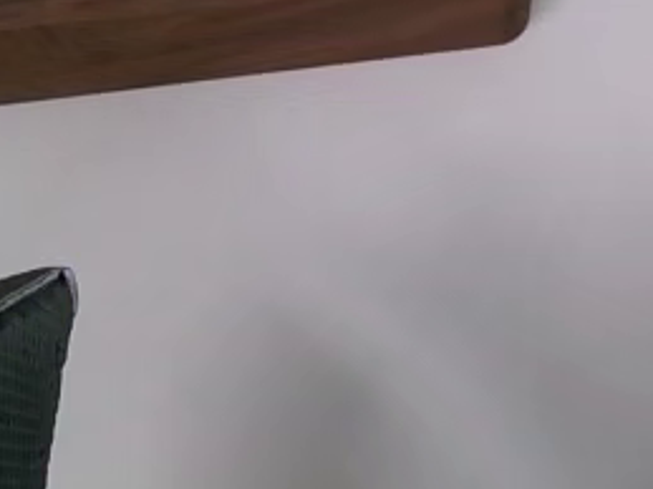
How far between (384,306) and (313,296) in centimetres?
1.3

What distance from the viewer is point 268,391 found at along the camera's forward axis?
168 millimetres

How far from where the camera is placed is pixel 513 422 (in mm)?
160

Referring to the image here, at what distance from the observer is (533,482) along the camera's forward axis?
15.3 cm

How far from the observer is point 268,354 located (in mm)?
172

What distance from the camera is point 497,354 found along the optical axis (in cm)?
16.8

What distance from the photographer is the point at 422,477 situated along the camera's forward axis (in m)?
0.157

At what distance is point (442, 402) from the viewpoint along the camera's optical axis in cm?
16.4

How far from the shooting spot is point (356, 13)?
8.12 inches

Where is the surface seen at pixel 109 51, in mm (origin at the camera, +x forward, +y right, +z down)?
(210, -46, -41)

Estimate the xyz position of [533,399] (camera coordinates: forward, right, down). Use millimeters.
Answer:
(162, 34, 25)

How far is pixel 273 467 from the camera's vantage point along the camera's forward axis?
16.0cm

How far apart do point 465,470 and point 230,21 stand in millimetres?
105

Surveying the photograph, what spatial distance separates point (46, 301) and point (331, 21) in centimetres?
12.7

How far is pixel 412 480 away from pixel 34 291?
0.273ft

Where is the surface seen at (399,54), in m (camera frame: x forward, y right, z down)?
(0.215, 0.016, -0.041)

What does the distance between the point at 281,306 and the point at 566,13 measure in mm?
96
